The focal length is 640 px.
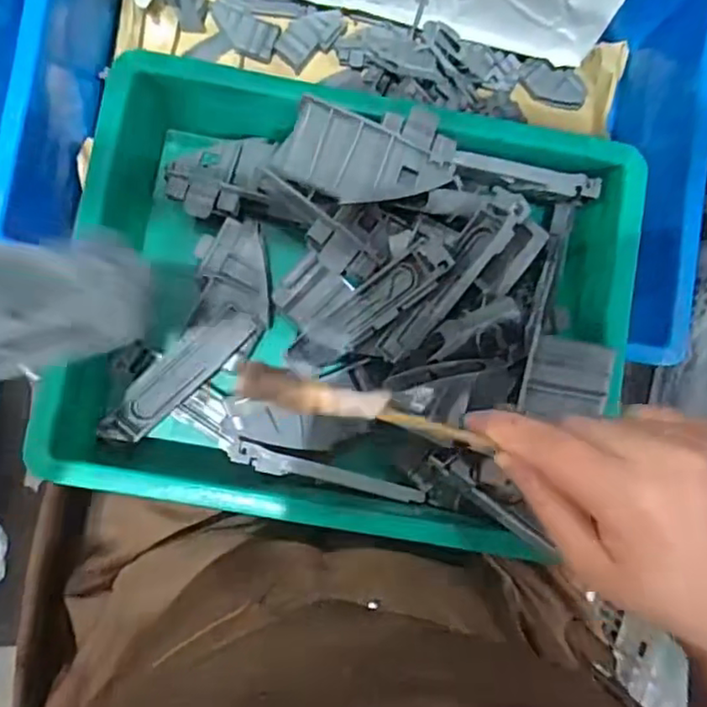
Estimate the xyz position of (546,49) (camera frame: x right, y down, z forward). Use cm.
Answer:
(26.1, -41.1, 86.5)

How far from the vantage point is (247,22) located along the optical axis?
87.0cm

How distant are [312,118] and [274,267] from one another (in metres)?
0.115

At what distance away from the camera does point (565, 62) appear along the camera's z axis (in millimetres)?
866

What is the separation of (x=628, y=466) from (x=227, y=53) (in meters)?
0.823

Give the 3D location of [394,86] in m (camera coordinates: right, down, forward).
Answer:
(0.056, -0.365, 0.873)

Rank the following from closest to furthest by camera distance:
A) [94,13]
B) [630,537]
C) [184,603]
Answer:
[630,537], [184,603], [94,13]

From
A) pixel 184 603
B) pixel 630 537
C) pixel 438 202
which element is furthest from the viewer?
pixel 438 202

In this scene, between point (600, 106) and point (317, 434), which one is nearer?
point (317, 434)

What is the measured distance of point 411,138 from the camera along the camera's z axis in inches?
15.23

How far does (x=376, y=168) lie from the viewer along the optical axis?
0.381 meters

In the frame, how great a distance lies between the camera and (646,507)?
25.4 cm

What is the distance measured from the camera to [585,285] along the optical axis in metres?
0.428

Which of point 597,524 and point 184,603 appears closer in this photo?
point 597,524

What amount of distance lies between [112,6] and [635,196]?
30.54 inches

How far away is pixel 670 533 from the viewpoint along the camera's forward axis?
25.4 cm

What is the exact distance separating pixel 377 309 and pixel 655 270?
47.3 cm

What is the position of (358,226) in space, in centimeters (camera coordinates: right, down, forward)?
(0.3, -8.2, 41.0)

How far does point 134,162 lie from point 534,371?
0.286m

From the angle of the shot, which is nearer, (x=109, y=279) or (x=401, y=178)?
(x=109, y=279)

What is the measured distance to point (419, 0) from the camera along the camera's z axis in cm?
83.4

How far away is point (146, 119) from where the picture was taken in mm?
424

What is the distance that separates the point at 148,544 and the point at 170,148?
0.914ft
